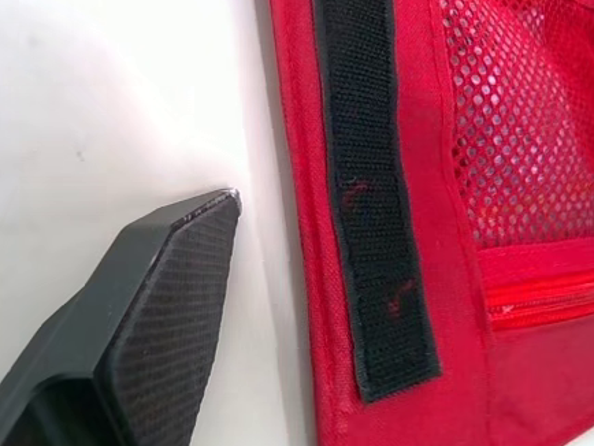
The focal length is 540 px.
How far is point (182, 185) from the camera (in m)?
0.10
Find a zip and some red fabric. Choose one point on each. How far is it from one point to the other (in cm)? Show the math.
Zip: at (571, 296), depth ~ 15.0 cm
Red fabric: at (516, 391), depth ~ 13.0 cm
Gap in the image plane ~ 2.7 cm
Depth gap = 15.0 - 13.0 = 2.0 cm
Distance = sqrt(gap in the image plane**2 + depth gap**2) = sqrt(2.7**2 + 2.0**2) = 3.4 cm
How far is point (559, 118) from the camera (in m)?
0.17
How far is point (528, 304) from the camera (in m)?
0.14
